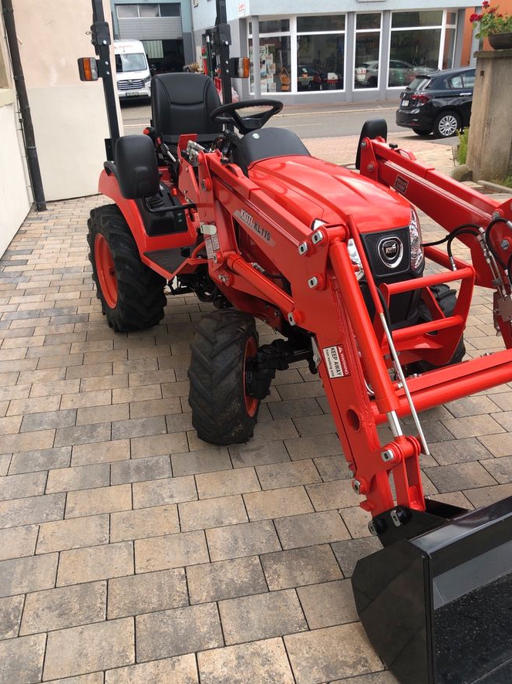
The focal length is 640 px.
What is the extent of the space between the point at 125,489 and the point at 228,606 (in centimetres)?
92

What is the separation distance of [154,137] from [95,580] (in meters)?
3.30

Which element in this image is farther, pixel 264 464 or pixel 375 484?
pixel 264 464

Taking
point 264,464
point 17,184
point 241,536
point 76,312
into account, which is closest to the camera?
point 241,536

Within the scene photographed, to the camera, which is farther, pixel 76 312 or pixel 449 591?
pixel 76 312

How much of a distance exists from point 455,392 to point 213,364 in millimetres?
1193

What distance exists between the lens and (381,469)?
2.24 meters

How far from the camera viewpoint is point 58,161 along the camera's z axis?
9523mm

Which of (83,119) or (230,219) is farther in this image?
(83,119)

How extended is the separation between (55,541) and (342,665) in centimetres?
133

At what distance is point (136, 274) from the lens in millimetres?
4453

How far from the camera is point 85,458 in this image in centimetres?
337

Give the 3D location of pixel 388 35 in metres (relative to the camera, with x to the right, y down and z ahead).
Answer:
(4.62, -10.70, 22.54)

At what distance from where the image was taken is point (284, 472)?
3.20 m

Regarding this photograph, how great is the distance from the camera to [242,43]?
23.6 metres

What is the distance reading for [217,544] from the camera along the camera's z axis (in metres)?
2.73

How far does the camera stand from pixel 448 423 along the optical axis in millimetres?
3592

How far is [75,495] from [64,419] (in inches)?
30.2

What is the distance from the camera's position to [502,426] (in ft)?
11.6

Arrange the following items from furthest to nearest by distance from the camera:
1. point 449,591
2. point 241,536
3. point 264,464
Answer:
point 264,464 → point 241,536 → point 449,591

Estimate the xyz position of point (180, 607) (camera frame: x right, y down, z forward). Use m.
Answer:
(-0.29, 1.00, 2.42)

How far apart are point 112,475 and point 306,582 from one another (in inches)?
46.6

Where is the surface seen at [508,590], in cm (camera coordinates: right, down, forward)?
(91, 89, 230)
